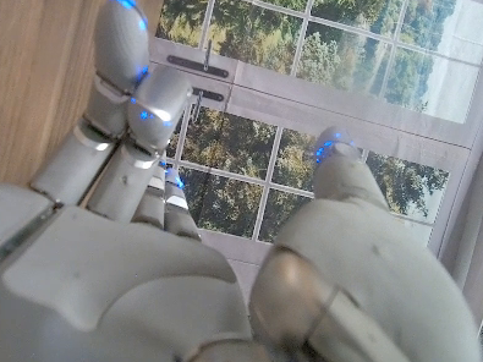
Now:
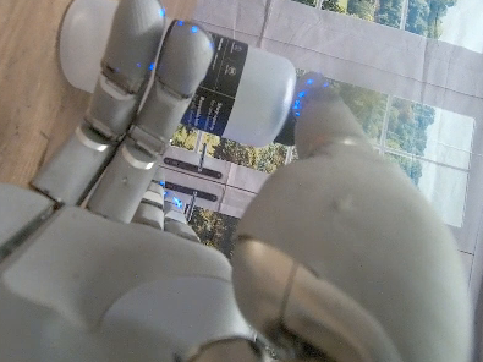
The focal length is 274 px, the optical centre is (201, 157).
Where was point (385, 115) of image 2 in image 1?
[403, 6]
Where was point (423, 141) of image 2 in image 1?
[439, 34]
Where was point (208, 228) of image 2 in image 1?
[215, 127]
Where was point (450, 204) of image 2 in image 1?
[457, 100]
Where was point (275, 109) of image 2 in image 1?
out of view
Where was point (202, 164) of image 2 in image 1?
[207, 62]
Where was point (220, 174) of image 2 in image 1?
[227, 72]
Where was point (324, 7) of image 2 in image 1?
out of view
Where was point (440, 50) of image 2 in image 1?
out of view
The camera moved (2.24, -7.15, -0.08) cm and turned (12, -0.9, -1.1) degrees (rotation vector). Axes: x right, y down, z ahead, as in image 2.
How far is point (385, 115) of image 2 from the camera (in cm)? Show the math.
Same point in image 1: (403, 6)
Lens distortion: small, but non-square pixels can throw off triangulation
Estimated depth ~ 61.2 cm
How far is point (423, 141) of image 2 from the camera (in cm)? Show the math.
Same point in image 1: (439, 34)
Lens distortion: small, but non-square pixels can throw off triangulation
Estimated depth ~ 60.8 cm
